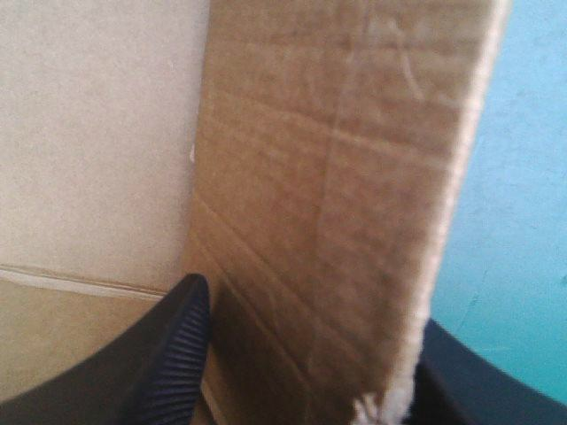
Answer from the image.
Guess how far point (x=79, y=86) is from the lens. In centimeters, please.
Around 15.3 centimeters.

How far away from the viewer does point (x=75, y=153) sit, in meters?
Around 0.158 meters.

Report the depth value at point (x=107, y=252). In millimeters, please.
Around 166 millimeters.

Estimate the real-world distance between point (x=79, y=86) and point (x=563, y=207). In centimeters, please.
Around 18.4 centimeters.

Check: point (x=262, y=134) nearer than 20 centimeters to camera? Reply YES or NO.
YES.

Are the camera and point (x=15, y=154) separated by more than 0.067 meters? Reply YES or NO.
YES.

